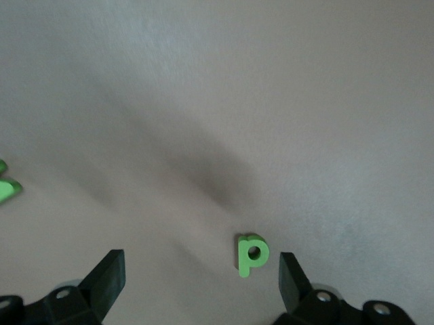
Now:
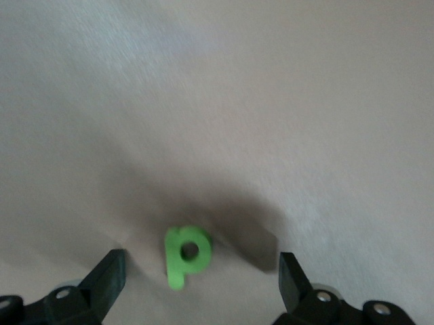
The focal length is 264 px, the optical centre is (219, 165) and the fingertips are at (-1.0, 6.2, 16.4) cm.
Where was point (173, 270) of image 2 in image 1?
[243, 265]
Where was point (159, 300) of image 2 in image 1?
[231, 285]
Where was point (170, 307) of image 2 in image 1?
[238, 289]
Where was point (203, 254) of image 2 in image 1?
[263, 254]
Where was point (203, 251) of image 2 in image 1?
[263, 253]
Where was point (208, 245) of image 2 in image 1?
[267, 249]
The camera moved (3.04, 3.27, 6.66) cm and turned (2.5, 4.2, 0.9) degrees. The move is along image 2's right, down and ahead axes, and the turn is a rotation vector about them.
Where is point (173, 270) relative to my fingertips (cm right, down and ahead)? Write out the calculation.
In image 1: (243, 265)
Lens distortion: small
Without the rotation = (243, 265) rotated by (-2.5, -4.2, -0.9) degrees = (226, 278)
Shift in x = 226 − 173 = 53 px
Pixels from centre = 226 − 219 = 7 px
Depth = (focal length × move right − pixels from centre × move ahead) ÷ shift = (264 × 3.04 − 7 × 6.66) ÷ 53 = (802.56 − 46.62) ÷ 53 = 755.94 ÷ 53 = 14.3 cm
Right of the camera = (x − centre x) × depth ÷ focal length = (173 − 219) × 14.3 ÷ 264 = -2.5 cm
Down from the camera = (y − centre y) × depth ÷ focal length = (270 − 165) × 14.3 ÷ 264 = 5.7 cm
From the fingertips = (right, down, depth) − fingertips = (-2.5, 5.7, 14.3) − (-1.0, 6.2, 16.4) = (-1.5, -0.5, -2.1) cm
If I closed now, would that point be between the fingertips? yes
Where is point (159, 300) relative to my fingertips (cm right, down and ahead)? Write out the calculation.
In image 1: (231, 285)
Lens distortion: small
Without the rotation = (231, 285) rotated by (-2.5, -4.2, -0.9) degrees = (214, 299)
Shift in x = 214 − 159 = 55 px
Pixels from centre = 214 − 219 = -5 px
Depth = (focal length × move right − pixels from centre × move ahead) ÷ shift = (264 × 3.04 − (-5) × 6.66) ÷ 55 = (802.56 − (-33.3)) ÷ 55 = 835.86 ÷ 55 = 15.2 cm
Right of the camera = (x − centre x) × depth ÷ focal length = (159 − 219) × 15.2 ÷ 264 = -3.5 cm
Down from the camera = (y − centre y) × depth ÷ focal length = (300 − 165) × 15.2 ÷ 264 = 7.8 cm
From the fingertips = (right, down, depth) − fingertips = (-3.5, 7.8, 15.2) − (-1.0, 6.2, 16.4) = (-2.5, 1.6, -1.2) cm
If I closed now, would that point be between the fingertips? maybe
